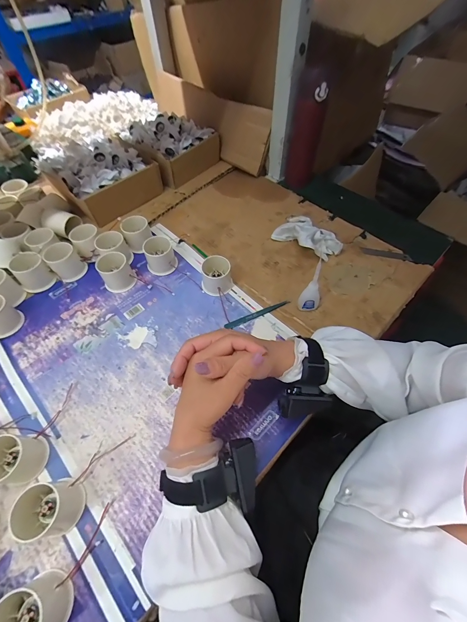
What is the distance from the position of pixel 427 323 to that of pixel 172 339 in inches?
54.46

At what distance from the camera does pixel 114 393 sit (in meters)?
0.395

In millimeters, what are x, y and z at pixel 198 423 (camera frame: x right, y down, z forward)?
(-37, 118, 281)

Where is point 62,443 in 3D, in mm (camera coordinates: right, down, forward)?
(-231, 180, 359)

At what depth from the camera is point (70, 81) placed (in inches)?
35.03

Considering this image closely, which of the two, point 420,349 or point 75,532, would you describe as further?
point 420,349

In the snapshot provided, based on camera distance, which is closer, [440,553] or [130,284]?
[440,553]

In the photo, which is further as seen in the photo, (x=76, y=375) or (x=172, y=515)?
(x=76, y=375)

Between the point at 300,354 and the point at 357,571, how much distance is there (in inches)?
7.65

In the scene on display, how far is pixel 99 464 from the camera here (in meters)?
0.346

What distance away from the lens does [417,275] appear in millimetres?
512

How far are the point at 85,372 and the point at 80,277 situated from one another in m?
0.191

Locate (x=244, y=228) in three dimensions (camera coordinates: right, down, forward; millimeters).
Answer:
(23, -178, 576)

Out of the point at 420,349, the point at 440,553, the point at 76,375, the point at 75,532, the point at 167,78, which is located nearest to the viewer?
the point at 440,553

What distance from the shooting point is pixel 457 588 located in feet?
0.514

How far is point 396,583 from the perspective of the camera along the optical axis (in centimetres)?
19.2

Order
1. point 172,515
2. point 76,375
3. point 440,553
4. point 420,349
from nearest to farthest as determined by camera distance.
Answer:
1. point 440,553
2. point 172,515
3. point 420,349
4. point 76,375

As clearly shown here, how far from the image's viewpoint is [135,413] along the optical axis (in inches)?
14.97

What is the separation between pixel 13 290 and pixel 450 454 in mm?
639

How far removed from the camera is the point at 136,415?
379 millimetres

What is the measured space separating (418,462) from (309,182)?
64.1 cm

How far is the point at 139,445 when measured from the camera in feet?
1.170

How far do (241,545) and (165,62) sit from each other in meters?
1.044
